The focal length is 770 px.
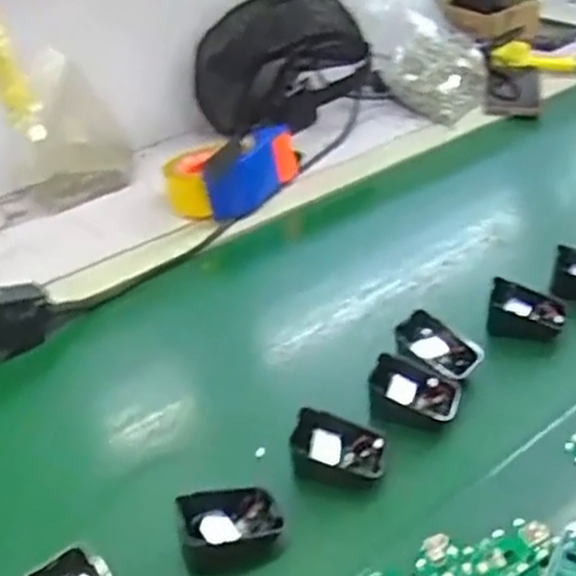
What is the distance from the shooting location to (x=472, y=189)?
48.78 inches

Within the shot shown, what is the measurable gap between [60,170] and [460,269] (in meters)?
0.763

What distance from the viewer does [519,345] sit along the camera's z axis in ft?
2.196

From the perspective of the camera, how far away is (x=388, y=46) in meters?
1.091

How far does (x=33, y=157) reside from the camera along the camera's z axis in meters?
0.931

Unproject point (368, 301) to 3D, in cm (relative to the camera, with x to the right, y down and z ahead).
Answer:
(15.1, 2.6, 144.4)

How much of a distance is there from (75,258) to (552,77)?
0.769 meters

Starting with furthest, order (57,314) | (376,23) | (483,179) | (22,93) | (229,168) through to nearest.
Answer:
1. (483,179)
2. (376,23)
3. (229,168)
4. (57,314)
5. (22,93)

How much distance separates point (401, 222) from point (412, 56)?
0.316 metres

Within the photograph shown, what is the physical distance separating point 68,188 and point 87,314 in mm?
223

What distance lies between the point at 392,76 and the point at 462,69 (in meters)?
0.100

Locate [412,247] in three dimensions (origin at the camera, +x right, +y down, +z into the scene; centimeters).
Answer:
(22.1, -7.3, 135.7)

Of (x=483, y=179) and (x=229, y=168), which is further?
(x=483, y=179)

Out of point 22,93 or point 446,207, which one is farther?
point 446,207

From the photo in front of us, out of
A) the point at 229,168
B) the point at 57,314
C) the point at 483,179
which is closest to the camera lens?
the point at 57,314

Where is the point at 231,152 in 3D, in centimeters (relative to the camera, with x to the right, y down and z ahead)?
(-6.4, -15.3, 86.6)

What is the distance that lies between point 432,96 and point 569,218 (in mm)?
392

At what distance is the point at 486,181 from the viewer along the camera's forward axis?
4.022 ft

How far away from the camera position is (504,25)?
49.06 inches

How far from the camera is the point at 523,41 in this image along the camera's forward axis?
4.000ft

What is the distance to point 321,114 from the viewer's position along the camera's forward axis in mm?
1089

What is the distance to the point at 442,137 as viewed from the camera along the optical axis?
1.029 meters

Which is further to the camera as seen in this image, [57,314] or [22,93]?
[57,314]
